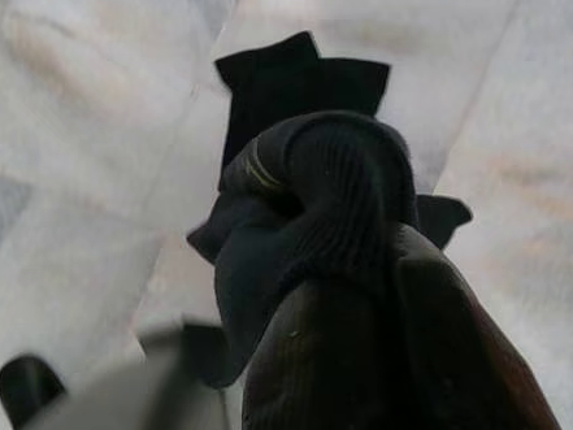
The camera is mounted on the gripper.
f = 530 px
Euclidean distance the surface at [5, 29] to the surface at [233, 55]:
28.2 cm
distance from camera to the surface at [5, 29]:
62.6 cm
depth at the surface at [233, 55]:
63.1 cm
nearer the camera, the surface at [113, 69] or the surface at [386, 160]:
The surface at [386, 160]
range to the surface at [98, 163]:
62.0 cm
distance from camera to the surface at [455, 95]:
64.8 cm
